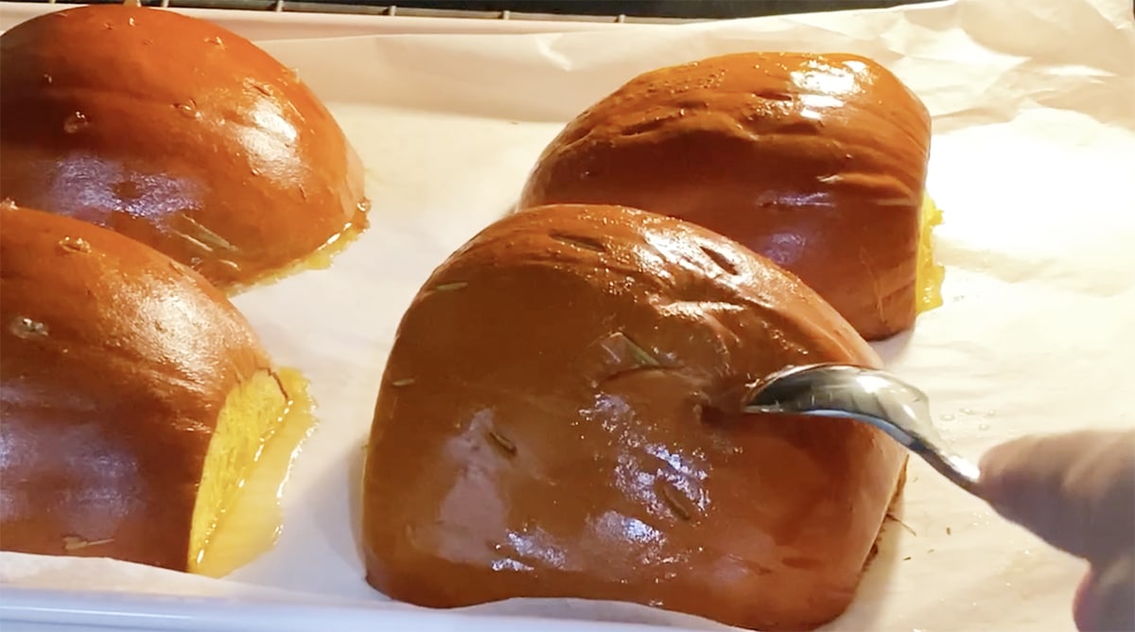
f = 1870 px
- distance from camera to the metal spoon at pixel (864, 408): 0.53 m
